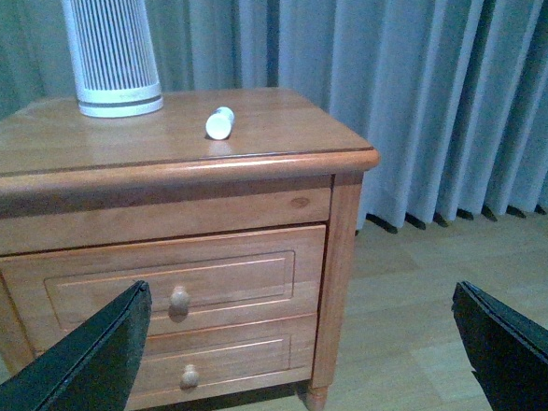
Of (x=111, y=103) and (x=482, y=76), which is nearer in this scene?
(x=111, y=103)

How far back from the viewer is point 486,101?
1087 mm

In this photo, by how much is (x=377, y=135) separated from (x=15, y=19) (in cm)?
91.3

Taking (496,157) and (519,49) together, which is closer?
(519,49)

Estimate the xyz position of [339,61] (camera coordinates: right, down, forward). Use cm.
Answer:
(16.3, -36.1, 93.5)

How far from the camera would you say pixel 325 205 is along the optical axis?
0.454m

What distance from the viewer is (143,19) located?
0.538 m

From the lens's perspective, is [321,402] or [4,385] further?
[321,402]

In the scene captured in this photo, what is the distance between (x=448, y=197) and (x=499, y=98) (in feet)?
1.052

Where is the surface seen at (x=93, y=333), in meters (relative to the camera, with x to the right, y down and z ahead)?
(-0.037, 0.027, 0.075)

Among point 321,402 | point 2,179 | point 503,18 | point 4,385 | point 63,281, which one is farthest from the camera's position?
point 503,18

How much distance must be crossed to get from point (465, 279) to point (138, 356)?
1073 millimetres

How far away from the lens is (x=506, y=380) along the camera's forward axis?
3.21 inches

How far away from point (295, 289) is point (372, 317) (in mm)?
446

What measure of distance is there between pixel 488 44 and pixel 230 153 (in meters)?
0.918

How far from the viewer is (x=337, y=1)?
0.866m

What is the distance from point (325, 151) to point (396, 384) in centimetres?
54.1

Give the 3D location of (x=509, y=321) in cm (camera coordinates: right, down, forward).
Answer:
(5.2, 2.6, 8.2)

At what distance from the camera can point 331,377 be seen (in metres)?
0.622

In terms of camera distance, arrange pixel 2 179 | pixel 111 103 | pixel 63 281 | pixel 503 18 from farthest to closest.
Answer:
pixel 503 18, pixel 111 103, pixel 63 281, pixel 2 179

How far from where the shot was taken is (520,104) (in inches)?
43.45

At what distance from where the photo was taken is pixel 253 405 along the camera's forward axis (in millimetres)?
669

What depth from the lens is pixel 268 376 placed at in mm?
585
